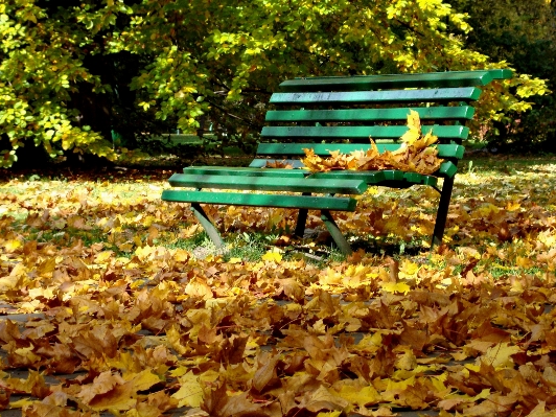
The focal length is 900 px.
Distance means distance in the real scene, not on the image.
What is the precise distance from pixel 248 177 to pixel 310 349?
246 centimetres

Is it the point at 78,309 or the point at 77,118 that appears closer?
the point at 78,309

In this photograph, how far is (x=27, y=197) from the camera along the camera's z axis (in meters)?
8.83

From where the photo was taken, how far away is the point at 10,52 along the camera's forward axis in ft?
35.7

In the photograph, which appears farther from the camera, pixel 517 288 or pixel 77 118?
pixel 77 118

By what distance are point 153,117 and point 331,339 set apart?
1203 centimetres

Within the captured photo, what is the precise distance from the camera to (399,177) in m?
4.54

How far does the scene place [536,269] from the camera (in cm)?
435

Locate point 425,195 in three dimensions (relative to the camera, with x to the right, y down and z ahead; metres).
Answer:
(1.35, -0.11, 8.18)

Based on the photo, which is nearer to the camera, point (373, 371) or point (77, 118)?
point (373, 371)

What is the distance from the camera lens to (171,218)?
260 inches

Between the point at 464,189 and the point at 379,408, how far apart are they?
23.6 feet

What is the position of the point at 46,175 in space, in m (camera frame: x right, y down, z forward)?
(-3.15, -0.46, 12.26)

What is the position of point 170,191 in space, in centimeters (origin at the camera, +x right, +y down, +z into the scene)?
(-63, -10, 530)

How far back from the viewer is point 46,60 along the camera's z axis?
35.9 feet

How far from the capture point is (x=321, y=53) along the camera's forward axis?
12463 mm

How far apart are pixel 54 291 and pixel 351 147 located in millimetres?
2298

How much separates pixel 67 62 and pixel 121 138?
2905 mm

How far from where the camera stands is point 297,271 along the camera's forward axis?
14.0 feet

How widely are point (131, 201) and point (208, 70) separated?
441 centimetres

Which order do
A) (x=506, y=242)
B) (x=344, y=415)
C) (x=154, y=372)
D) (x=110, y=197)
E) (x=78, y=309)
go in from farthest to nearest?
1. (x=110, y=197)
2. (x=506, y=242)
3. (x=78, y=309)
4. (x=154, y=372)
5. (x=344, y=415)

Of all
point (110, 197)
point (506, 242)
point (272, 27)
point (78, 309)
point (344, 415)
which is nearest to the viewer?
point (344, 415)

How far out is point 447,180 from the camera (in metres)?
5.00
